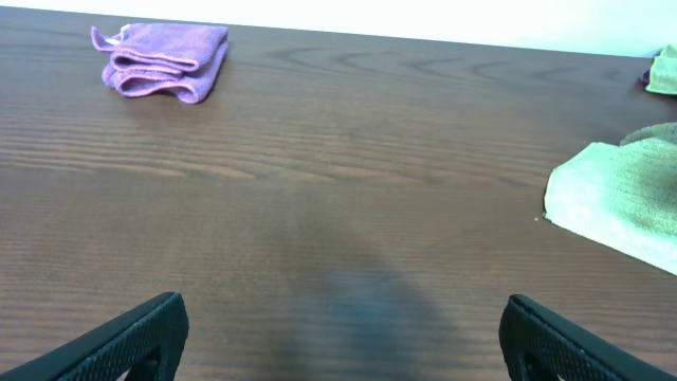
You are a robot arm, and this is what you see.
The cloth at (167, 56) sideways from the fingers: how far? No need to be exact.
19 centimeters to the left.
The cloth at (167, 56): still ahead of the fingertips after they advance 50 centimeters in the direction they face?
Nope.
Teleop check: in the wrist view, should I jog up or down to line up with the cloth at (167, 56), and how far? No need to be exact.
4 centimeters up.
